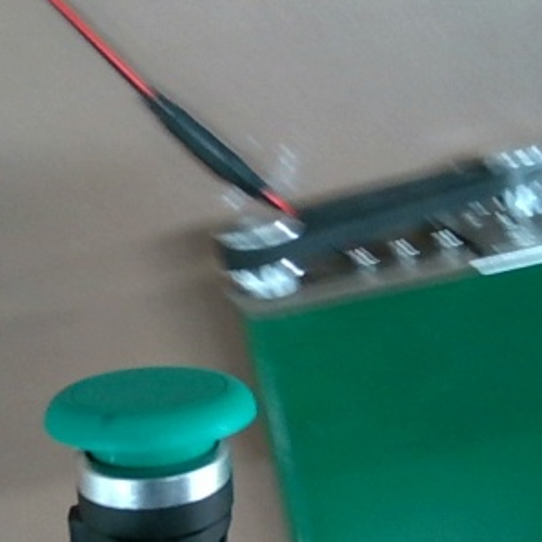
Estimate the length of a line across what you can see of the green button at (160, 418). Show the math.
True span ≈ 3.8 cm
Opposite edges: (46, 418), (253, 418)
Span in pixels = 253 - 46 = 207 px
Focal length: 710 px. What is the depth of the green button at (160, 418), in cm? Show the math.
Distance from the camera = focal length × true span / span in pixels = 710 × 3.8 / 207 = 13.0 cm
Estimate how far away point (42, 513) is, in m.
0.342
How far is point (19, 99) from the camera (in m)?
0.269
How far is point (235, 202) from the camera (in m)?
0.289
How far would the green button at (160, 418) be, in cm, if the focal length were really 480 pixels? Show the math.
Distance from the camera = focal length × true span / span in pixels = 480 × 3.8 / 207 = 8.8 cm
